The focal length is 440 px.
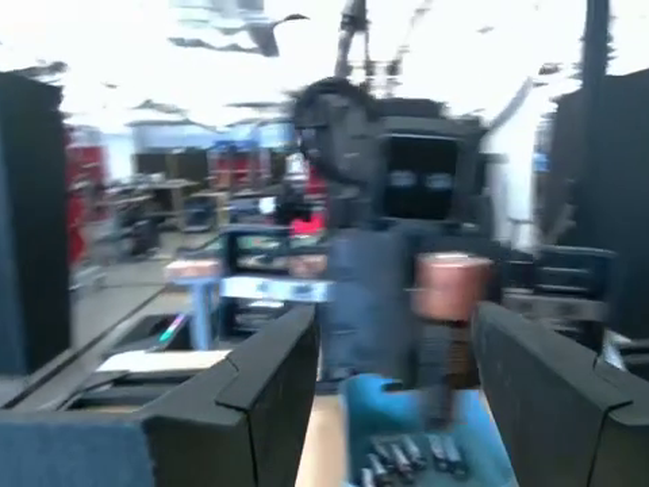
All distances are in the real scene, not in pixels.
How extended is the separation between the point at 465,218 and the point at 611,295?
0.247ft

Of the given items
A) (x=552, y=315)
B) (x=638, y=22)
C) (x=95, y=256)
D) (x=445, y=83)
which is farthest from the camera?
(x=95, y=256)

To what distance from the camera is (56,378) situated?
275.4 cm

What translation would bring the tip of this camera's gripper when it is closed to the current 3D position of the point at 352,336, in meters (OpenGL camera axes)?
(-0.008, -0.018, -0.071)

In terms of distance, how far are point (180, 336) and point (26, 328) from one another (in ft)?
5.100

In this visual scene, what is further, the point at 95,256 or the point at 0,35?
the point at 95,256

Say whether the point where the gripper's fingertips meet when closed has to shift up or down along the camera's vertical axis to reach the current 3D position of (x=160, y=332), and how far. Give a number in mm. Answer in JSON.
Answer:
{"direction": "down", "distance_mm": 347}

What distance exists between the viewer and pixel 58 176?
3.072 meters

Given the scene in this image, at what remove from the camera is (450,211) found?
0.687ft

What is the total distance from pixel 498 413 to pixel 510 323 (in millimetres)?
19

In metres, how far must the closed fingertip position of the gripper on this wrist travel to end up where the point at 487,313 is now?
0.021

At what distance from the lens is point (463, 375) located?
0.398 feet

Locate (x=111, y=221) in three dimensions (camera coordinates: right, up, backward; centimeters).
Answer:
(-237.9, 25.0, -512.6)

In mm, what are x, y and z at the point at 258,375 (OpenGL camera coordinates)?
(-10, -20, -68)

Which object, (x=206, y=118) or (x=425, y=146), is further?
(x=206, y=118)

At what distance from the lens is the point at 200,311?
5.577ft

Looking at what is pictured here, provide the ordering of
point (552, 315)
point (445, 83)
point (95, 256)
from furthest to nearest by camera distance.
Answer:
point (95, 256)
point (445, 83)
point (552, 315)

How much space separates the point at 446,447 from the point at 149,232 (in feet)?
16.999

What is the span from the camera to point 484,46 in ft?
12.414

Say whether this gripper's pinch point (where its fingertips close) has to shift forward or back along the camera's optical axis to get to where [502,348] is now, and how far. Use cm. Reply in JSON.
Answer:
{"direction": "back", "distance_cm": 2.3}

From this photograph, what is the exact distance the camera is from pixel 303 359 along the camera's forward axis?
0.085 m

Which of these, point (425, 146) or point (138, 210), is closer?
point (425, 146)

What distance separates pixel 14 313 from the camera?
2717 millimetres

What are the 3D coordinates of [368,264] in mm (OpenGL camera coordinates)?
(18, -9, -179)

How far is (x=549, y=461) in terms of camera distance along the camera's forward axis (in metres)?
0.069

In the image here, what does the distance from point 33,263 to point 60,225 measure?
34.3 cm

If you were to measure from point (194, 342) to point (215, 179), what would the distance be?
11.647 ft
